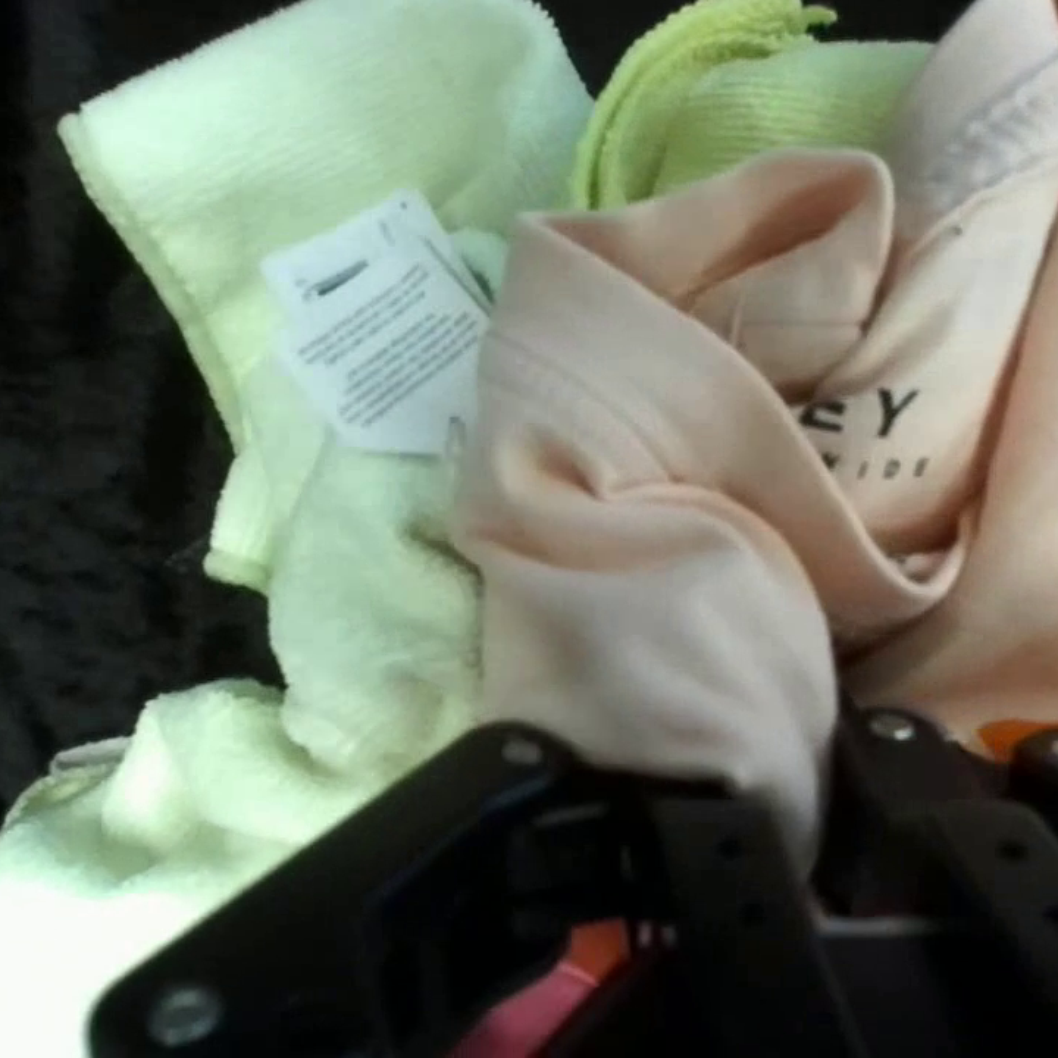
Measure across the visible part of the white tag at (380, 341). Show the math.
Real size ~ 3.6 cm
Endpoints: (298, 381), (477, 295)
Size in the image = sqrt((477 - 298)**2 + (381 - 295)**2) = 199 px
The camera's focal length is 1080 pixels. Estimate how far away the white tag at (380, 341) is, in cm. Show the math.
Depth = focal length * real size / size in the image = 1080 * 3.6 / 199 = 19.5 cm
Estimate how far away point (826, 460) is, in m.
0.145
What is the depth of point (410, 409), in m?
0.191
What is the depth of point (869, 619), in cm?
14.8
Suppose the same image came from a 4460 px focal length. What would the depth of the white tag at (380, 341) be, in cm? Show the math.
Depth = focal length * real size / size in the image = 4460 * 3.6 / 199 = 80.7 cm
